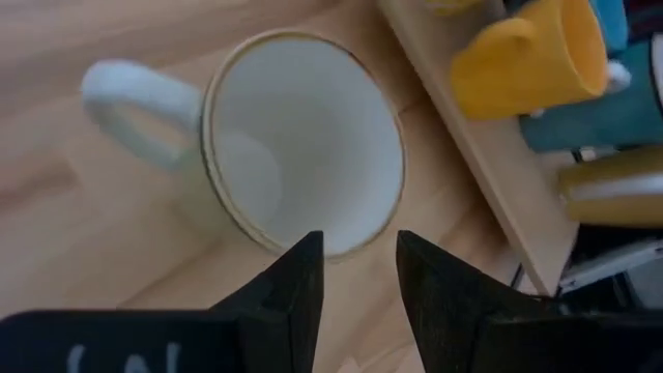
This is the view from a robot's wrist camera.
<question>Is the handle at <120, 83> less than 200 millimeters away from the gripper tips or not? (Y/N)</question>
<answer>Y</answer>
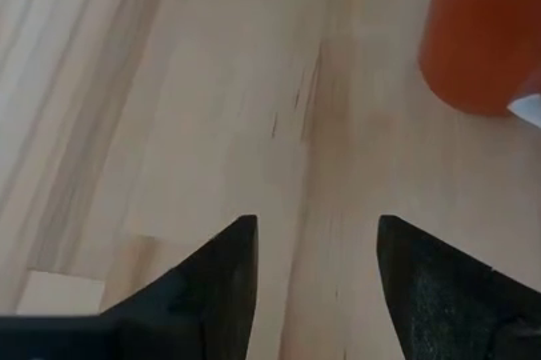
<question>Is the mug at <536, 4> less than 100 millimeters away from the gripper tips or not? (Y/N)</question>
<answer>N</answer>
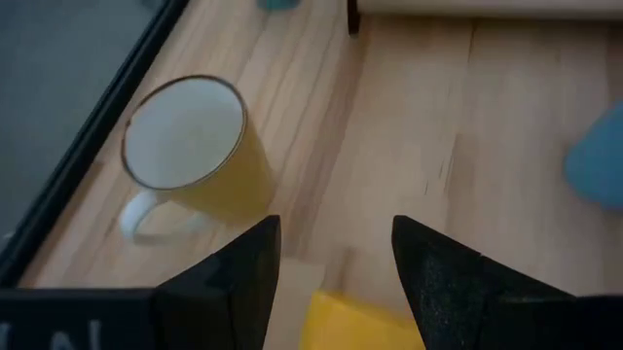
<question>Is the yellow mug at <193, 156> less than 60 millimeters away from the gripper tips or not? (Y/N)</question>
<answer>N</answer>
